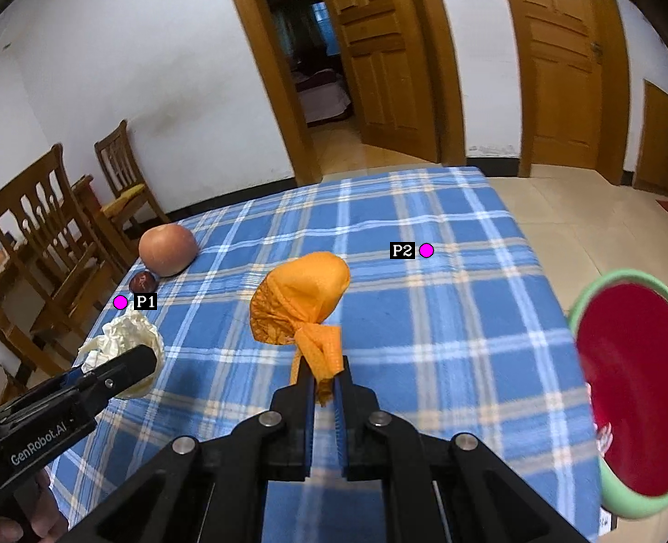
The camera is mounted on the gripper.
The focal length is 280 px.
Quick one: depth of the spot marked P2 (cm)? Approximately 24.8 centimetres.
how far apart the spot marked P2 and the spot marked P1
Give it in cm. 40.2 centimetres
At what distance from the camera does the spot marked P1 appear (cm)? 32.1 centimetres, roughly.
